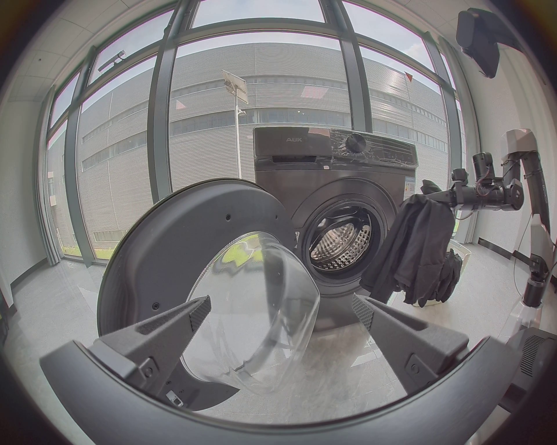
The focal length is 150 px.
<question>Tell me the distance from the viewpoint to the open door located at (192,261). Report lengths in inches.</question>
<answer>5.8 inches</answer>
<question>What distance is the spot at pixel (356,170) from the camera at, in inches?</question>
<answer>16.2 inches</answer>
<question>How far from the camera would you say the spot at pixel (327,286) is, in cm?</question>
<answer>52.9 centimeters</answer>
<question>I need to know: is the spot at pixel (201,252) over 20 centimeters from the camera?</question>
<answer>no</answer>
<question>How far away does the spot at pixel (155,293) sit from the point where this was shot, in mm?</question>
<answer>109 millimeters</answer>
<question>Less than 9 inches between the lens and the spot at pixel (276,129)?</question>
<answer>no</answer>
